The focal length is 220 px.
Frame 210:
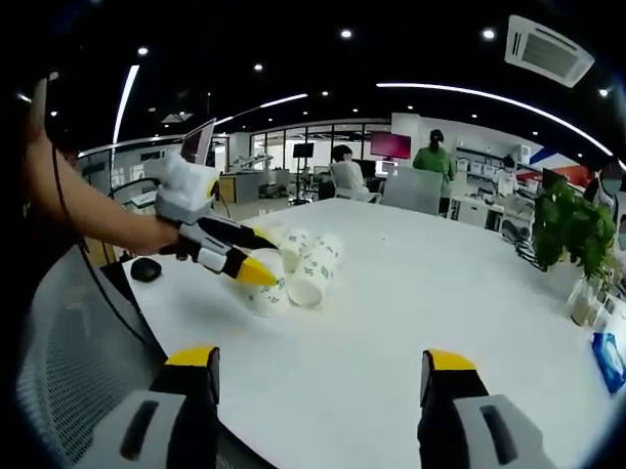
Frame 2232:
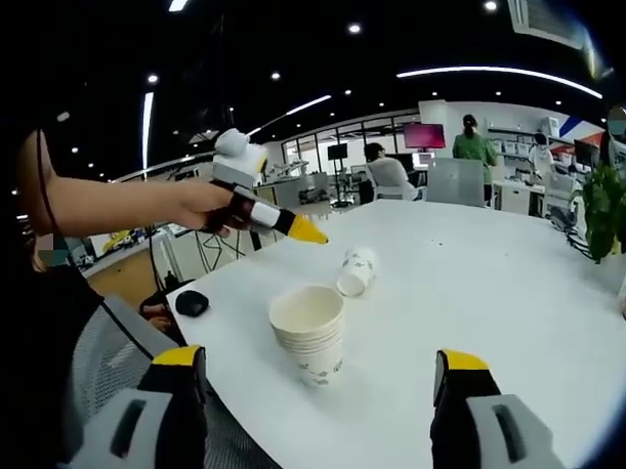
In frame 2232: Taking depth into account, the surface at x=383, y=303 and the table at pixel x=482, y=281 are 21.9 cm apart.
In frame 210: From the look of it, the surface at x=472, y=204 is 215.6 cm from the camera.
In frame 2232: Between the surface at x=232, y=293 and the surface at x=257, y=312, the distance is 10.9 cm.
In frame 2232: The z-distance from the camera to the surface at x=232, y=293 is 45.1 cm.
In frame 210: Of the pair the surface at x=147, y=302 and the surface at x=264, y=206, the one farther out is the surface at x=264, y=206.
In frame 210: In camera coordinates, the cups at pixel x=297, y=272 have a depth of 32.6 cm.
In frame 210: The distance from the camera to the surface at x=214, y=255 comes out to 22.4 cm.
